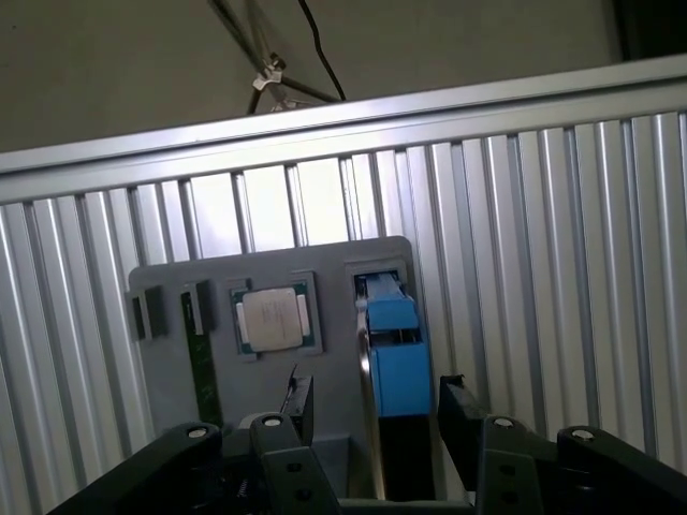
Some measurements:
what depth is point (306, 156) at
(Unit: inches) Number only. 12.0
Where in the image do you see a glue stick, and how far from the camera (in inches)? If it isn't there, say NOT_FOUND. NOT_FOUND
how far is it point (434, 77) to point (578, 279)
(Unit: inches) Number only. 36.0
How far from point (89, 298) is the green memory stick at pixel (199, 366)? (Unit: inches) Number only. If it isn't there, say NOT_FOUND. 4.0
